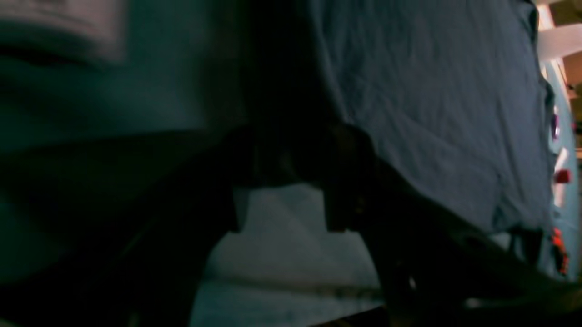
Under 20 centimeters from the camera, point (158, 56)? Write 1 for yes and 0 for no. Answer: 1
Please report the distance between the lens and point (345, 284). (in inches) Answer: around 6.4 inches
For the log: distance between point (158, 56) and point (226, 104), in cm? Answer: around 3.3 centimeters
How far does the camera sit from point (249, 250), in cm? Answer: around 12.2 centimeters
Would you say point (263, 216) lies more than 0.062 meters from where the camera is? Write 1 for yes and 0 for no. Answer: 1
